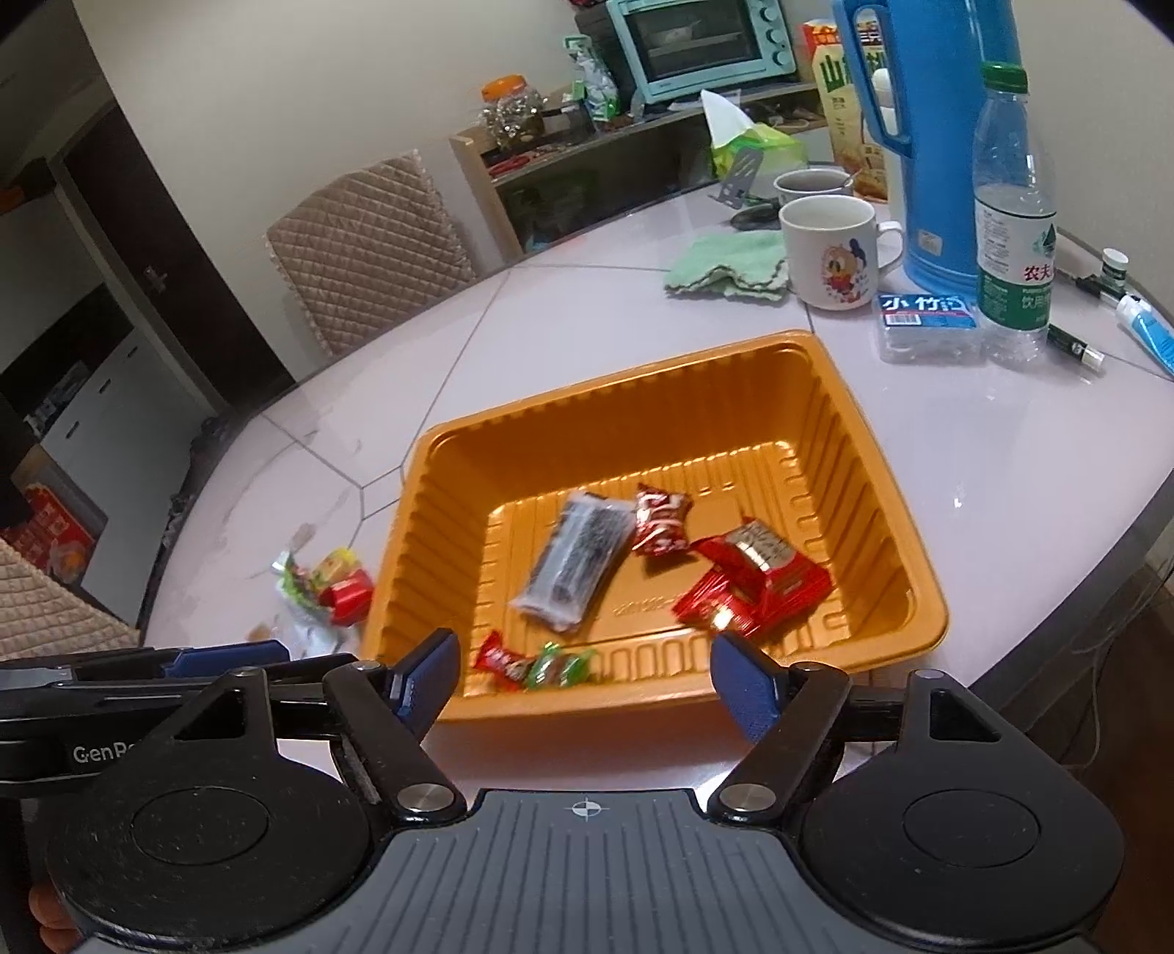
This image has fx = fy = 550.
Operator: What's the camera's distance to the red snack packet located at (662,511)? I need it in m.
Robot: 0.320 m or so.
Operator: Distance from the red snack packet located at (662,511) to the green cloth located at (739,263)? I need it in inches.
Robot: Approximately 11.6 in.
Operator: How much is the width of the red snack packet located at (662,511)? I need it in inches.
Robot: About 1.1 in across.
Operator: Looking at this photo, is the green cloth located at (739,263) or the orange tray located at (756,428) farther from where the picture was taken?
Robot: The green cloth lies farther out.
